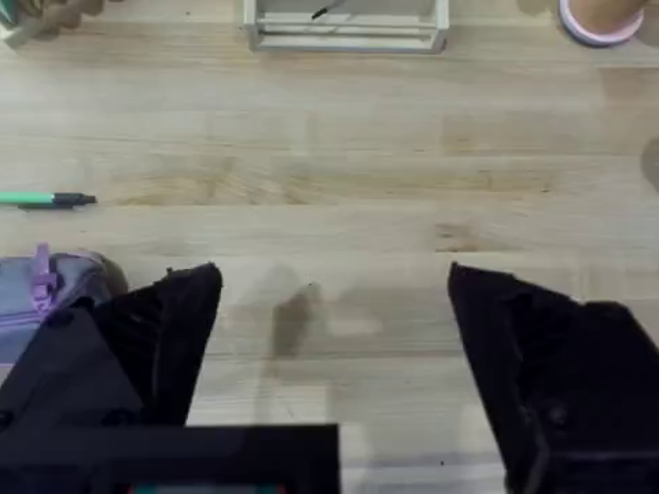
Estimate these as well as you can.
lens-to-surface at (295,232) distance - 0.448 meters.
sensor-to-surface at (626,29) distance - 0.478 meters.
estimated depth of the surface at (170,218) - 0.447 meters.
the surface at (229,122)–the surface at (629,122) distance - 0.381 meters.
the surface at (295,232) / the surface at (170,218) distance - 0.111 meters.
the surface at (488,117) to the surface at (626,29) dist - 0.159 meters.
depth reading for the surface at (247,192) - 0.453 meters.
